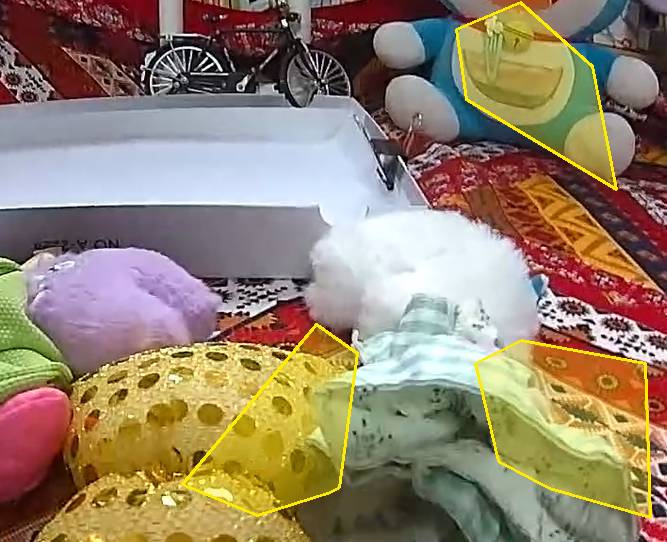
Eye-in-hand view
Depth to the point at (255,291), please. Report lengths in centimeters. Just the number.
28.5
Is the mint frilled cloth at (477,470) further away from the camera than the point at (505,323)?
no
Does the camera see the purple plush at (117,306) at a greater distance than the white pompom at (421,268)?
no
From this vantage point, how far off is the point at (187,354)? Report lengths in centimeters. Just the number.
16.0
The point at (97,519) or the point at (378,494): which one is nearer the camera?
point at (97,519)
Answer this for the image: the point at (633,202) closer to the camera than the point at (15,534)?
no
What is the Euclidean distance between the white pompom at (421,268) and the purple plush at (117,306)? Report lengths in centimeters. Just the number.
10.1
